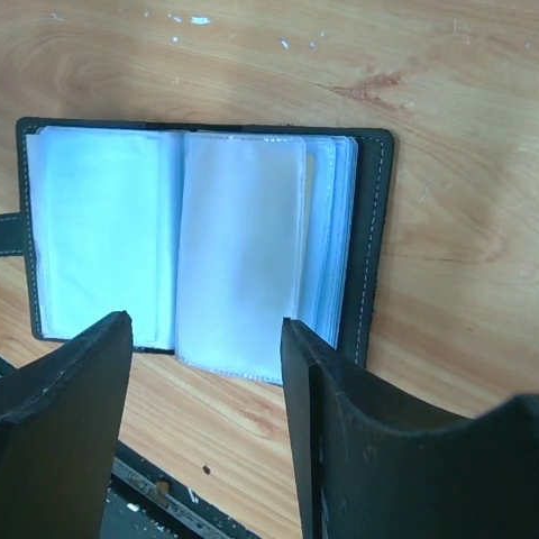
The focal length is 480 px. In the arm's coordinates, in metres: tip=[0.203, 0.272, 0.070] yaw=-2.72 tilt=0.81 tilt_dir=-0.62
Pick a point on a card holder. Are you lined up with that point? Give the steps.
Card holder: pixel (8, 235)
Where the gripper would land if it went straight down: (264, 292)
Gap right in the picture ≈ -0.118 m
Gap up in the picture ≈ 0.019 m
Picture right, in the arm's axes = (cos(yaw), sin(yaw)) = (cos(-2.72), sin(-2.72)) = (-0.912, -0.409)
Picture up, in the arm's axes = (-sin(yaw), cos(yaw)) = (0.409, -0.912)
Move = gap right × picture right + gap up × picture up = -0.118 × (-0.912, -0.409) + 0.019 × (0.409, -0.912) = (0.115, 0.031) m
New position = tip + move = (0.203, 0.272) + (0.115, 0.031) = (0.318, 0.303) m
Distance to move = √(0.115² + 0.031²) = 0.119 m
Lined up (within 0.02 m)? 0.119 ≥ 0.02, so no
